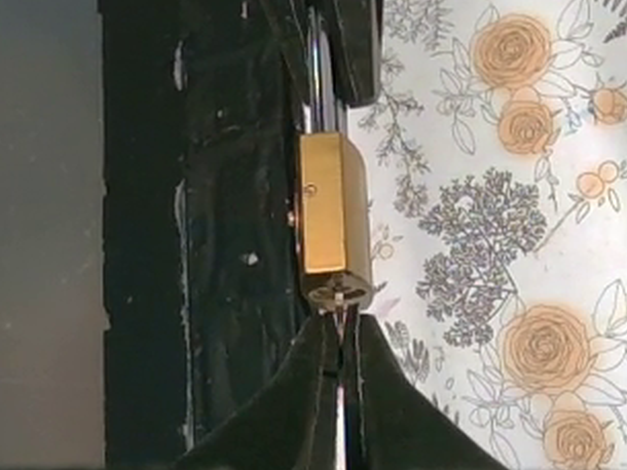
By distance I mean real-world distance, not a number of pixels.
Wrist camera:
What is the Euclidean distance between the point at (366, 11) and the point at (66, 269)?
Somewhere around 0.368 m.
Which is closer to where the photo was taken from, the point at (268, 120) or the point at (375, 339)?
Going with the point at (375, 339).
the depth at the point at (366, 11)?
Maybe 0.155 m.
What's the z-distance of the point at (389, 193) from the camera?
Maybe 0.404 m.
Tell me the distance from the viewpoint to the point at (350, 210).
Maybe 0.141 m.
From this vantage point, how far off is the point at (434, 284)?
The depth is 0.383 m.
